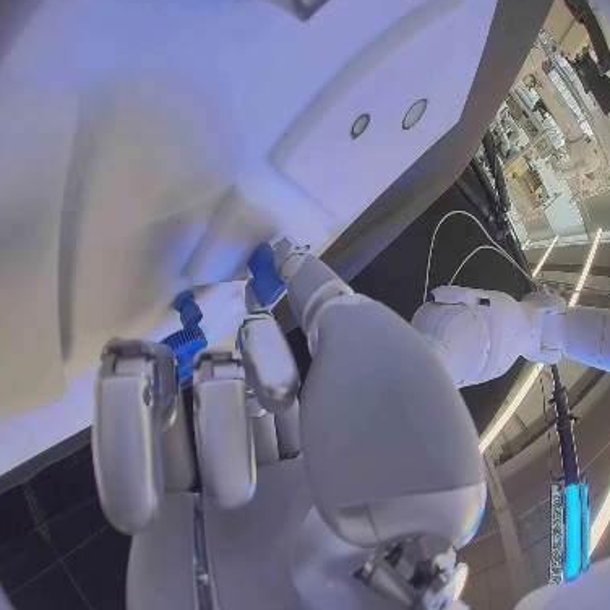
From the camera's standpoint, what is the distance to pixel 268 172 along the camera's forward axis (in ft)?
0.32

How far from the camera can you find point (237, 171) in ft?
0.28

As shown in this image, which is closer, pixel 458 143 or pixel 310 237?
pixel 310 237

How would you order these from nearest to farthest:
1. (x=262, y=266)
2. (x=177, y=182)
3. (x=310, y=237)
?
1. (x=177, y=182)
2. (x=262, y=266)
3. (x=310, y=237)

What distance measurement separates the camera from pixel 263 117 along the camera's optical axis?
0.07 m

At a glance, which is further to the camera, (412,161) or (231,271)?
(412,161)

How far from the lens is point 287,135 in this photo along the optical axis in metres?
0.09

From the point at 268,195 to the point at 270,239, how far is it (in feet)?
0.10

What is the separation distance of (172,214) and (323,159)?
0.245ft

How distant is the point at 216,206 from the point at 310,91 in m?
0.06

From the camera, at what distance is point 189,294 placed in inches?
5.09

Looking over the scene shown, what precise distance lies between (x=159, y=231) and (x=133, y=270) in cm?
2.0

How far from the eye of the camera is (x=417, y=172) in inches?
9.52

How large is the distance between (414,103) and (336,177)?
63mm

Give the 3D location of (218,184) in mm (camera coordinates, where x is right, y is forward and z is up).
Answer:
(-37, 84, 41)

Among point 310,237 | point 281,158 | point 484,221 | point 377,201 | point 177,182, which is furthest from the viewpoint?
point 484,221

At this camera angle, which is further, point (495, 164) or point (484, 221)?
point (484, 221)

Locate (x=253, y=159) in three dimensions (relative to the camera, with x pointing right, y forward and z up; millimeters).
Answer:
(-22, 87, 51)

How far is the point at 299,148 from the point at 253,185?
26 mm

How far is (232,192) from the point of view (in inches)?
3.64

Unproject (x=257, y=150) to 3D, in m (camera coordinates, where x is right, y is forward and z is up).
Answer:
(-0.021, 0.084, 0.053)

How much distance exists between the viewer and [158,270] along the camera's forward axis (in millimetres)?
94

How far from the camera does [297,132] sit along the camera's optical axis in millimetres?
86
